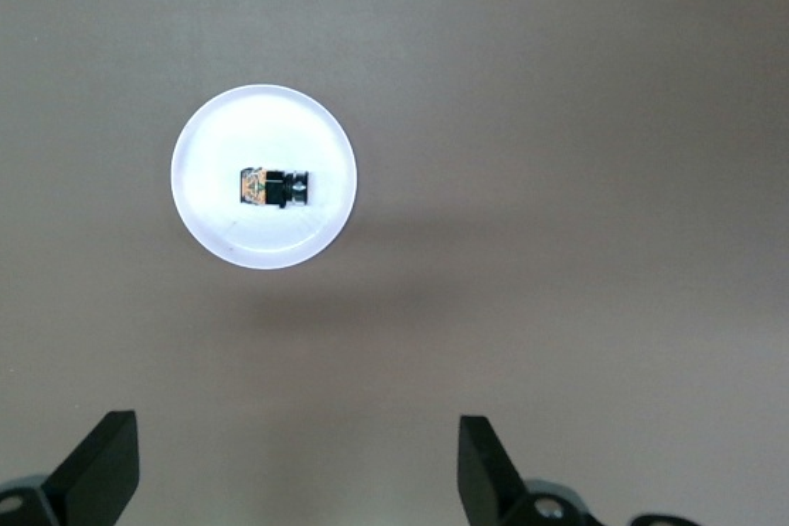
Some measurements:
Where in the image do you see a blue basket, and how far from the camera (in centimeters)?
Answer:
blue basket not visible
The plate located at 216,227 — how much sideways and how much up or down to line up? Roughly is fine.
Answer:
11 centimeters left / 1 centimeter up
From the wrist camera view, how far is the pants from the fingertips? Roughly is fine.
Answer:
no pants visible
